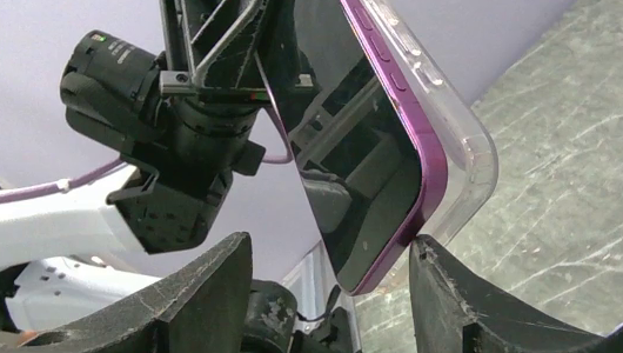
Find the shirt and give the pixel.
This photo doesn't show any shirt.

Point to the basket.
The camera can't see the basket from here.

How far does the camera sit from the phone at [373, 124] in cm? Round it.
Maybe 15 cm.

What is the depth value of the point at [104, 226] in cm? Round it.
Somewhere near 41 cm.

